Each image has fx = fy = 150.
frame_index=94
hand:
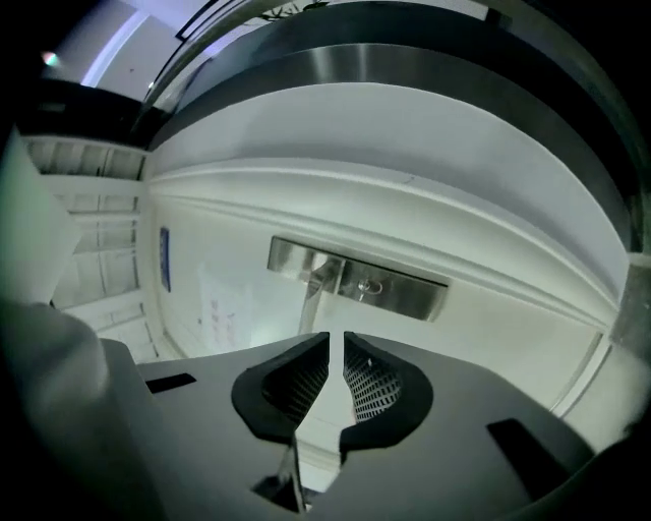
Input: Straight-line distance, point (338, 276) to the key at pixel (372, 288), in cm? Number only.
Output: 6.1
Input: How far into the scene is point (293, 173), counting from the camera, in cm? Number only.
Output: 20.9
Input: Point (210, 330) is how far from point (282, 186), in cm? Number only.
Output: 50.8
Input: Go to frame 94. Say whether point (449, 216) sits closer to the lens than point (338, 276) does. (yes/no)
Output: Yes
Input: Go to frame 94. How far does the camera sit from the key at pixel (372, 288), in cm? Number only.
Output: 24.6
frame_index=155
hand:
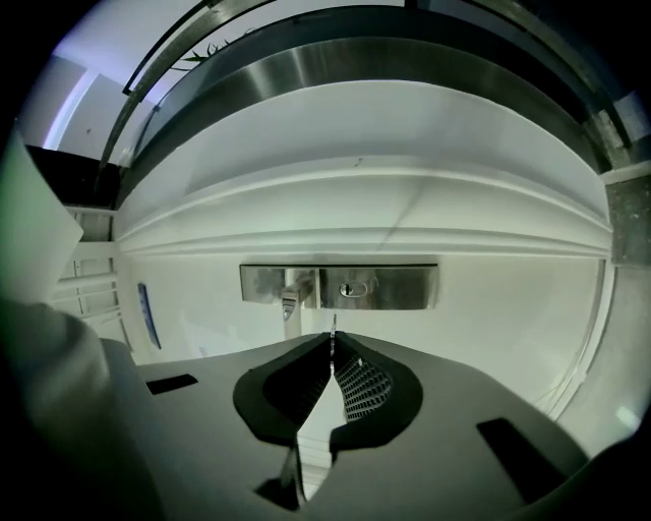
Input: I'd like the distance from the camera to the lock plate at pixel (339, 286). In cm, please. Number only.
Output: 22.1
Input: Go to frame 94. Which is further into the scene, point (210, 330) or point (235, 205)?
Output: point (210, 330)
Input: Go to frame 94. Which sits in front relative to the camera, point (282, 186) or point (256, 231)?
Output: point (282, 186)
